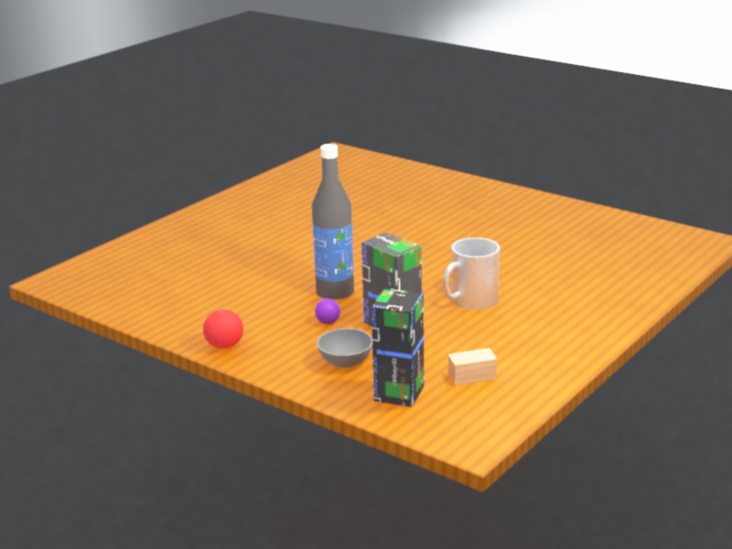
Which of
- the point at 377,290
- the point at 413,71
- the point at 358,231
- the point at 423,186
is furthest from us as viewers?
the point at 413,71

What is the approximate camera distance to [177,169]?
5.363m

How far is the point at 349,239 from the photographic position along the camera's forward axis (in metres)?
2.270

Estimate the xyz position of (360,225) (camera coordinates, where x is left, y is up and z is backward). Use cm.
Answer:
(1.1, 10.9, -263.0)

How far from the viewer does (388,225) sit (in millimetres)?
2626

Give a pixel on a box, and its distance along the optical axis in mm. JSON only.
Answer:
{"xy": [398, 347], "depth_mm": 1903}

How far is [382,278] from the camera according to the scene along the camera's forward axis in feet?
6.995

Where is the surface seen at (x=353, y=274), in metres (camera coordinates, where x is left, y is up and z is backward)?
(0.024, 0.001, -2.320)

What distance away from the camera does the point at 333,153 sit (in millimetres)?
2200

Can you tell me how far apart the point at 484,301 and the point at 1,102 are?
15.633ft

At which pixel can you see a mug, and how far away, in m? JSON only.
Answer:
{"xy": [473, 274], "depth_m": 2.217}

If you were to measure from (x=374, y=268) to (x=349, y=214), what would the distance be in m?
0.158

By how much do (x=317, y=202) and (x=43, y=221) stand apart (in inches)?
114.13

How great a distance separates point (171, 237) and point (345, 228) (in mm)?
523

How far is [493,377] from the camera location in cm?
201.5

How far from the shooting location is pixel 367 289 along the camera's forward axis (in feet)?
7.132

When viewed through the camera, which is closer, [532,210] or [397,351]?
[397,351]

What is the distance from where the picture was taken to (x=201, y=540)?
2.966 metres
